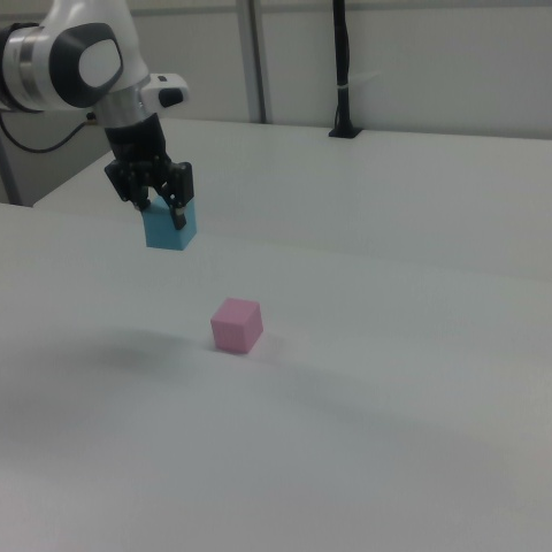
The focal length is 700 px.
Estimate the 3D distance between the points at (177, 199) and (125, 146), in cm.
10.5
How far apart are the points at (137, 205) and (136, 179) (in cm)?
5.1
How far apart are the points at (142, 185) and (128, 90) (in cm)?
15.7
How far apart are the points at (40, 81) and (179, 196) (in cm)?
25.8
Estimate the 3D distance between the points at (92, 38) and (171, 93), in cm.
14.3
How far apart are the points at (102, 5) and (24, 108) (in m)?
0.156
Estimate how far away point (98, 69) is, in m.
0.811
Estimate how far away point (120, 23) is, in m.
0.852
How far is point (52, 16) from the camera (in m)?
0.808
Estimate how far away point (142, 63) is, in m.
0.902
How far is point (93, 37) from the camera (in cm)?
80.4
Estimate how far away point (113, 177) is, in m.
1.019
